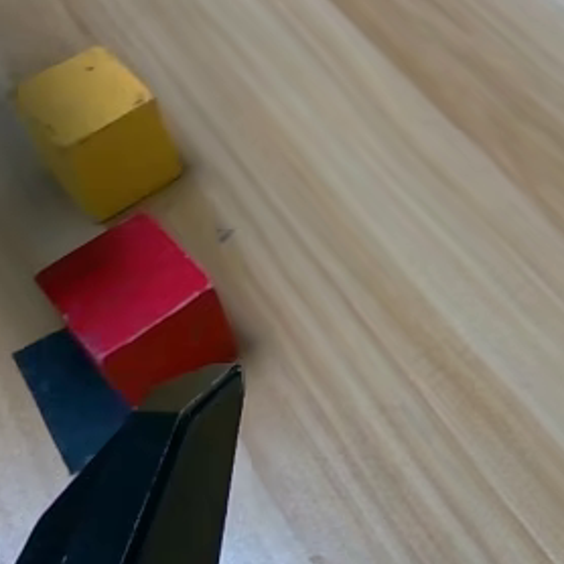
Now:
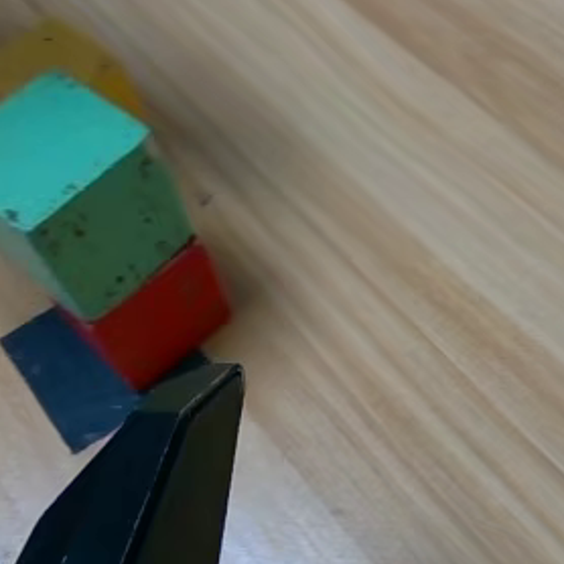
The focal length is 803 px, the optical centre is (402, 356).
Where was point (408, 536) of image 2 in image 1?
out of view
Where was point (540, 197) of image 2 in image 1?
[547, 266]
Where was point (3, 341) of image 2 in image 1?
[16, 356]
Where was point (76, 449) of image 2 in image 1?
[74, 469]
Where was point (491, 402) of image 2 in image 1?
[477, 466]
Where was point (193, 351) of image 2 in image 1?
hidden
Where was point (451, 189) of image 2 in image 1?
[462, 249]
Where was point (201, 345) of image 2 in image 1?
hidden
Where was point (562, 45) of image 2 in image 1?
out of view
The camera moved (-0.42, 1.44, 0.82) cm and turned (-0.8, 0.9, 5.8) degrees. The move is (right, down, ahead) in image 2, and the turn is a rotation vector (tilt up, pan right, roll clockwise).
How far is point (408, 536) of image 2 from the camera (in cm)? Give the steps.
In image 1: out of view, so can't triangulate
Depth by eye ≈ 21.9 cm
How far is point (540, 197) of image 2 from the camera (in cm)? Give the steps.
In image 1: (547, 266)
Lens distortion: small
Corrected for the turn = (547, 266) rotated by (0.8, -0.9, -5.8) degrees = (524, 241)
Disparity in y = 241 - 197 = 44 px
Pixels from centre = 241 - 356 = -115 px
Depth = (focal length · move down - pixels from centre · move ahead) / disparity = (803 · 1.44 - (-115) · 0.82) / 44 = (1156.32 - (-94.3)) / 44 = 1250.62 / 44 = 28.4 cm
